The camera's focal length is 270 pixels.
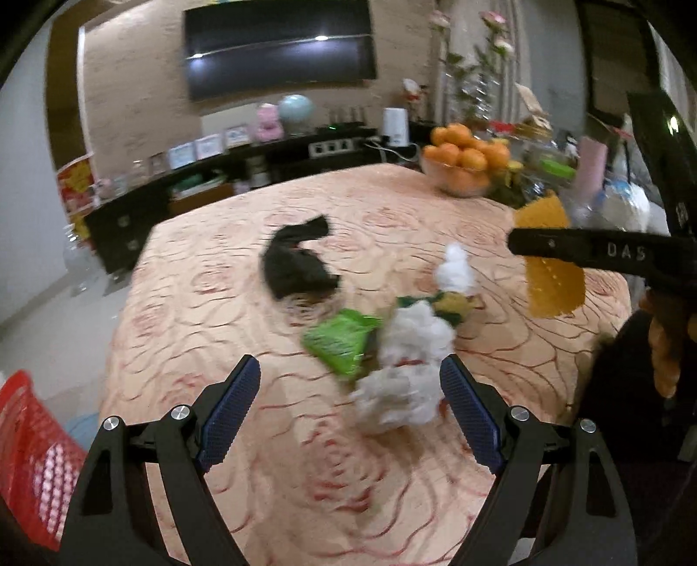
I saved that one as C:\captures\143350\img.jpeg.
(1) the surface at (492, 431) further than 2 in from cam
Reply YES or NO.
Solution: YES
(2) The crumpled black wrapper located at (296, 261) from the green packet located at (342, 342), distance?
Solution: 3.3 in
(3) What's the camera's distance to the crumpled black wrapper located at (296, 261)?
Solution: 8.9 in
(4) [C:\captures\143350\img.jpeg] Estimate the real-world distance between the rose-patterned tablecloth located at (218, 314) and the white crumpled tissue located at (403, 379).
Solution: 7.8 in
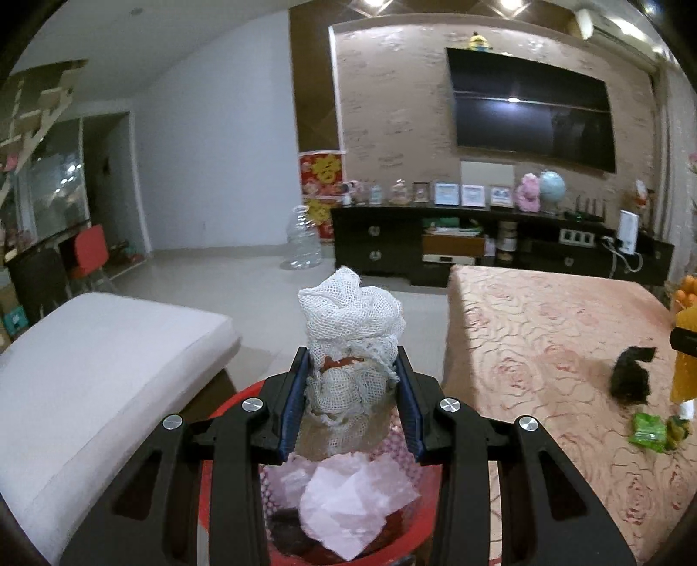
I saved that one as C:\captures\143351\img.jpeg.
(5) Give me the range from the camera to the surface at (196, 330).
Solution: 16.3 in
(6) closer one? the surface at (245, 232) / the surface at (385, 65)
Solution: the surface at (385, 65)
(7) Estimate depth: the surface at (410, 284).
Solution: 59.5 in
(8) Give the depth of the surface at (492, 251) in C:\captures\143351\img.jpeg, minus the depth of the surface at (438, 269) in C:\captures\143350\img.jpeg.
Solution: 48.2 in
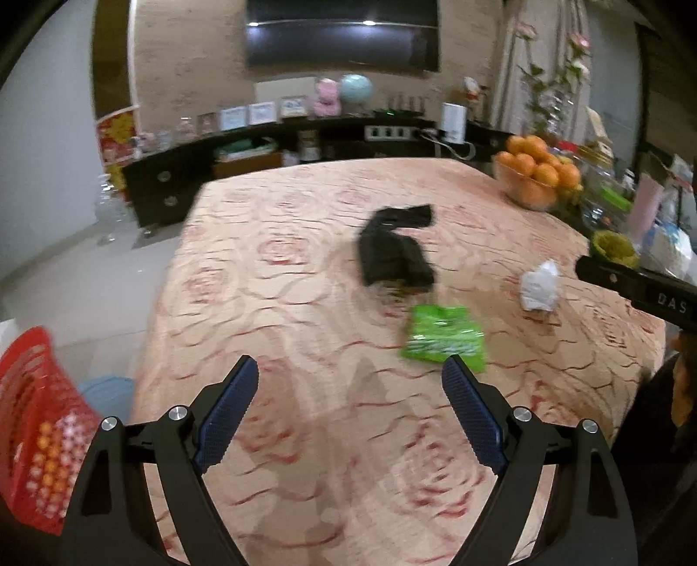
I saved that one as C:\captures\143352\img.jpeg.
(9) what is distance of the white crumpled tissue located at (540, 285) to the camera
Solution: 8.4 in
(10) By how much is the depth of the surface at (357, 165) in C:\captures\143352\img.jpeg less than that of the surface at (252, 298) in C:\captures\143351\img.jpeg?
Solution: 37.5 in
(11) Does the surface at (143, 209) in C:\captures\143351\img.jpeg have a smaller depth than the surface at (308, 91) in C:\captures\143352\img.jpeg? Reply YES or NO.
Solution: NO
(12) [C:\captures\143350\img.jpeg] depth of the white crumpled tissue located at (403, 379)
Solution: 5.7 in
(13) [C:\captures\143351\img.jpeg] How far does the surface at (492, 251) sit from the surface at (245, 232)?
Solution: 78.3 in
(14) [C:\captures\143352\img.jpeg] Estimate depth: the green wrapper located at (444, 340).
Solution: 6.8 in
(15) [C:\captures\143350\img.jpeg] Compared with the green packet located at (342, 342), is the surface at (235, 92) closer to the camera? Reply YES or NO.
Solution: NO
